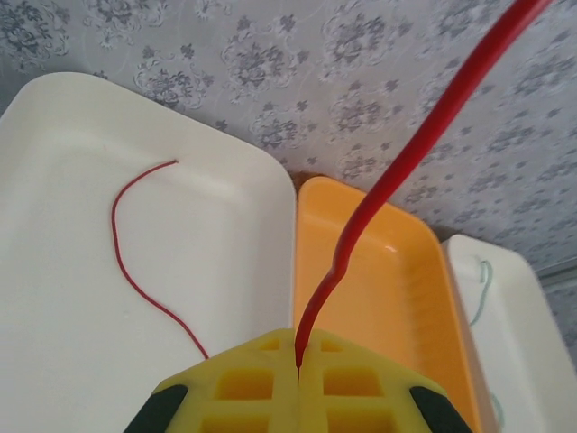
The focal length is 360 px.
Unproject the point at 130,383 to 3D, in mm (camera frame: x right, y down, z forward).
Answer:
(-133, 137, 287)

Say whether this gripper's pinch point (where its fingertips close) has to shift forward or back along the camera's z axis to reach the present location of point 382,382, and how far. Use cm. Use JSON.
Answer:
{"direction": "back", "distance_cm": 2.8}

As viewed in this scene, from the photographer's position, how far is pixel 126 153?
1.205 feet

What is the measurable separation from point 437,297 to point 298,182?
0.802ft

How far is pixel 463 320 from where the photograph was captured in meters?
0.457

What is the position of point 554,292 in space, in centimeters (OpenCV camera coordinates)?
(57.0, 16.5, 76.3)

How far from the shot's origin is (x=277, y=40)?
0.290 m

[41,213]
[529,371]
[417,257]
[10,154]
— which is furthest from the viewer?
[529,371]

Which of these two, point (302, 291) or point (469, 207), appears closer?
point (302, 291)

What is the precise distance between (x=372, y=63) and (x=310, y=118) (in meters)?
0.083

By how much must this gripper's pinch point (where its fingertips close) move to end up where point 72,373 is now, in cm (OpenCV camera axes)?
(-17.2, 8.6, 17.8)

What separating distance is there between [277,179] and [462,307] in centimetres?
29.8

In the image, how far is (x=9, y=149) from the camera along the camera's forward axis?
263mm

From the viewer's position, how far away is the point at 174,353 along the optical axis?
12.44 inches

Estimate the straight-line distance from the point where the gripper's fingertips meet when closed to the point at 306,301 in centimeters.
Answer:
32.9

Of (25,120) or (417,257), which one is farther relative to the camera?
(417,257)

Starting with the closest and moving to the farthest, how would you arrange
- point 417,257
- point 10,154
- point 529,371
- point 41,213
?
point 10,154, point 41,213, point 417,257, point 529,371

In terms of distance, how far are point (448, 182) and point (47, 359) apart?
0.472 meters

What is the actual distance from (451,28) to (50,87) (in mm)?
332

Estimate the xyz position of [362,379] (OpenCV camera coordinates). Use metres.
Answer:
(0.014, 0.033, 0.071)

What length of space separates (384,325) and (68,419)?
357mm

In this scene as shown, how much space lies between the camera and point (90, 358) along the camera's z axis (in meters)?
0.281

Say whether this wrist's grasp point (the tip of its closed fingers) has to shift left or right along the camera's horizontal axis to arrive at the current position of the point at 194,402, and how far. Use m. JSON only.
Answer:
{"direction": "left", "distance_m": 0.018}

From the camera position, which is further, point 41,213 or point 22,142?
point 41,213

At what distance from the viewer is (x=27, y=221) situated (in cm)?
29.9

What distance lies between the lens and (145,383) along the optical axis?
0.293 m

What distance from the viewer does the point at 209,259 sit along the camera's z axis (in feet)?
1.233
